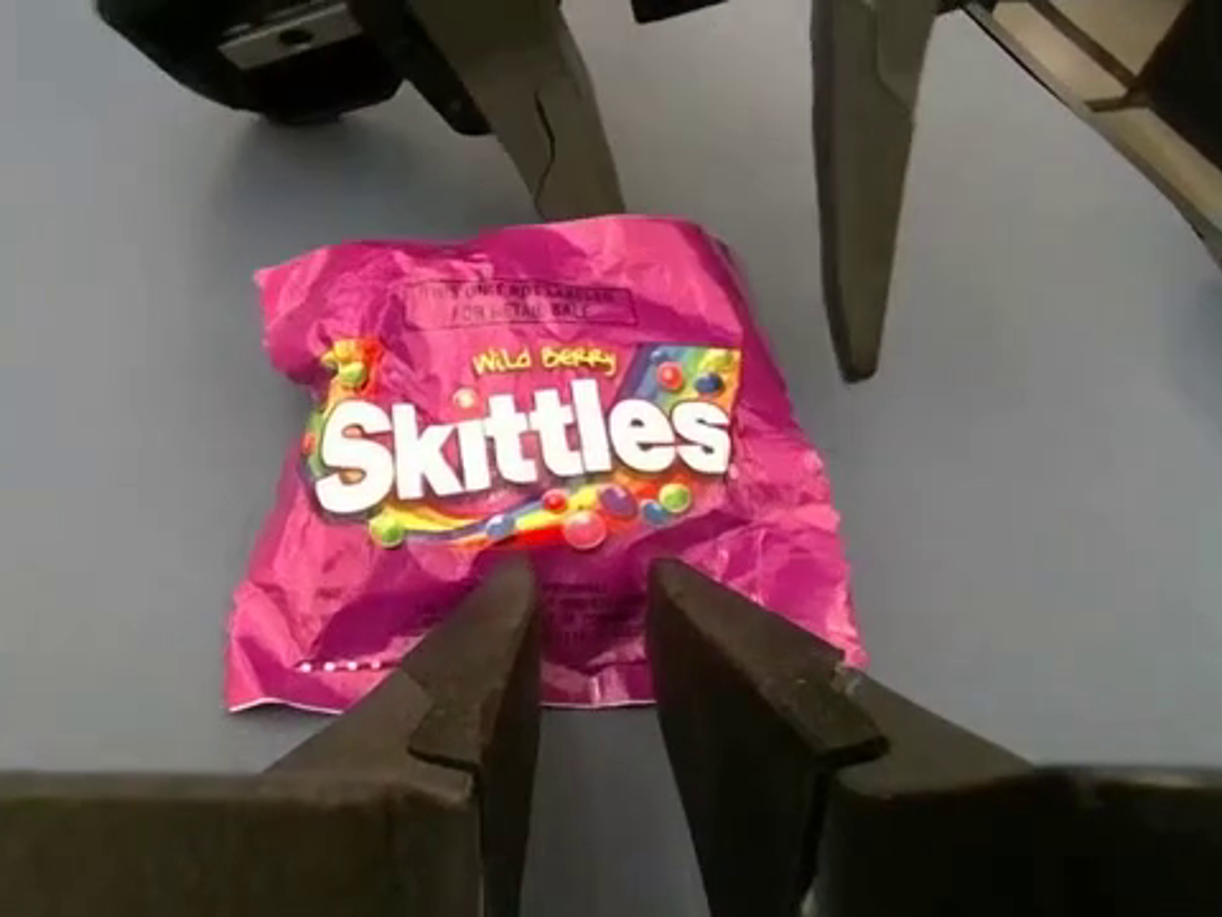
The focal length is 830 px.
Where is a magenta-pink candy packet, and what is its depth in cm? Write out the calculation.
Pixel: (551, 421)
Opposite edges: (278, 494), (805, 441)
Size in the image = √((805 − 278)² + (494 − 441)²) = 530 px
Physical size ≈ 7.4 cm
Depth = focal length × physical size / size in the image = 830 × 7.4 / 530 = 11.6 cm
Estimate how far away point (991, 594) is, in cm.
12.2
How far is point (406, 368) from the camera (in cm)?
11.4
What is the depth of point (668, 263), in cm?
11.9
